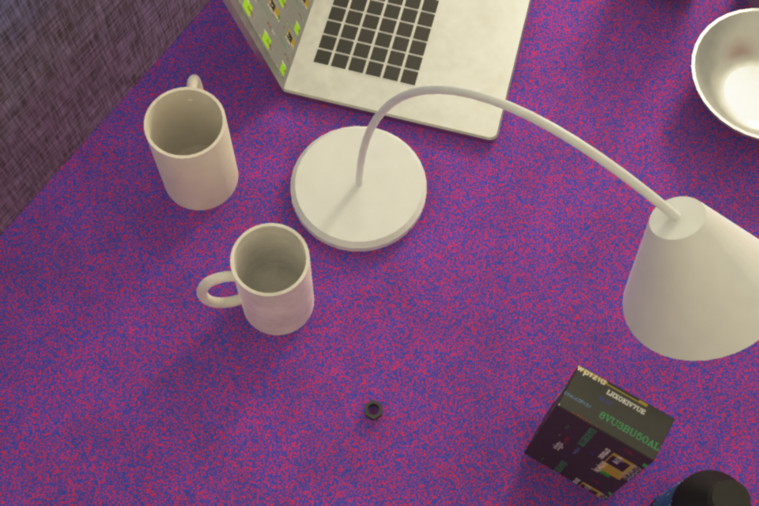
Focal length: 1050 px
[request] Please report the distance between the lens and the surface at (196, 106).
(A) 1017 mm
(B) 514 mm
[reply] A
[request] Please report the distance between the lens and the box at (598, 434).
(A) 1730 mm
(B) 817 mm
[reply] B
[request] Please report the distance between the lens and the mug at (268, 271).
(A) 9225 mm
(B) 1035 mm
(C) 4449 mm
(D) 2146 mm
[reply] B
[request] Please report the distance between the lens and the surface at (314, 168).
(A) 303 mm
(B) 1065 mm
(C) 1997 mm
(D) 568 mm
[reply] B
